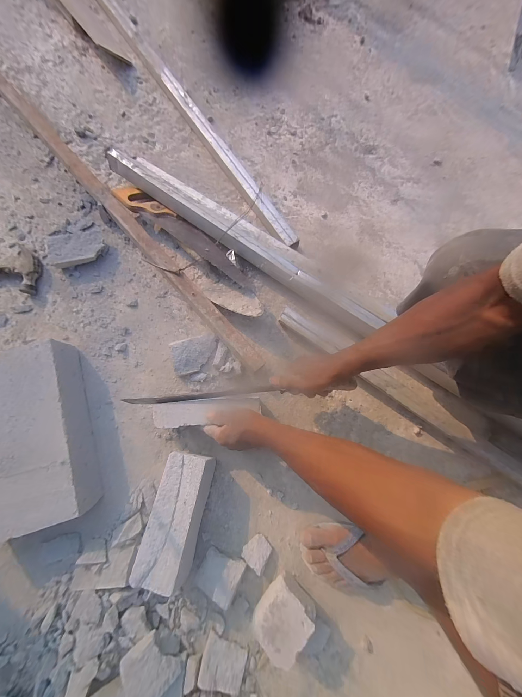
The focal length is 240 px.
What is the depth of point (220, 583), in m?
0.416
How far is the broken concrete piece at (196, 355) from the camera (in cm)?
52.6
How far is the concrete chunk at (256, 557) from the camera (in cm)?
44.8
